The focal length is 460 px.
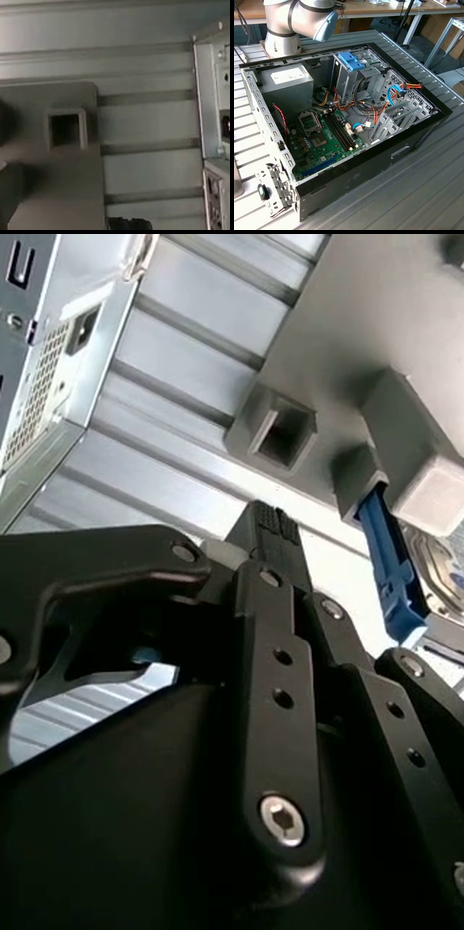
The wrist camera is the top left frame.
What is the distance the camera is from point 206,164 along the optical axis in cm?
36.8

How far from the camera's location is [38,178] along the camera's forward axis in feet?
1.22

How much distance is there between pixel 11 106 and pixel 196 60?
154mm

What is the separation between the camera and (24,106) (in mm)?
368

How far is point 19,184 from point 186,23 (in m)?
0.18

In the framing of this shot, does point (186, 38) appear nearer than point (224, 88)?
No

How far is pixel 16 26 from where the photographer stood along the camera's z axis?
0.37m

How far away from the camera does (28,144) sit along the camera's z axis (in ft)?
1.22

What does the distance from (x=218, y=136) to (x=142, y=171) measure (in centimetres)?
6.8

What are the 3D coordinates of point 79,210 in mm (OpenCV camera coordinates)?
(-29, 76, 376)

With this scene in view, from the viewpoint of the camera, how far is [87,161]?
0.38 m

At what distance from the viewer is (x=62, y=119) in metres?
0.35

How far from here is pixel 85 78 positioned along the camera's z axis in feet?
1.23

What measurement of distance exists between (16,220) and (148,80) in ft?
0.50

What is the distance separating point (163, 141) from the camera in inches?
15.02

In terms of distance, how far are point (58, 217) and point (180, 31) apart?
18.0 cm

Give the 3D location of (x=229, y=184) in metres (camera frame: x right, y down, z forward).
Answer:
(0.076, 0.045, 0.314)

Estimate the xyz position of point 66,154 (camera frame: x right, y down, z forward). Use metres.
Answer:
(-0.039, 0.031, 0.373)
